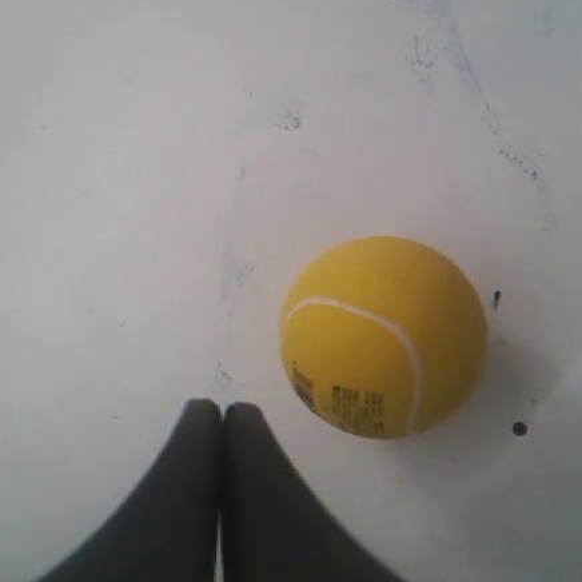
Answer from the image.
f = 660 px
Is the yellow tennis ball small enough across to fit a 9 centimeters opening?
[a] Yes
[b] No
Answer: a
